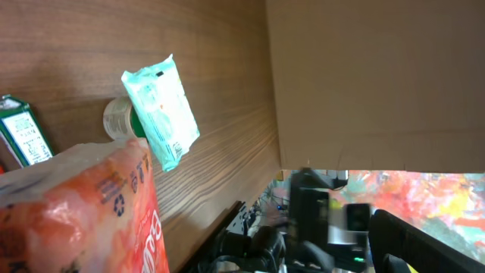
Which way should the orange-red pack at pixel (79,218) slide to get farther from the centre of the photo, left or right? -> Left.
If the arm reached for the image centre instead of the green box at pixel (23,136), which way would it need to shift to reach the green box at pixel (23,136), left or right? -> Left.
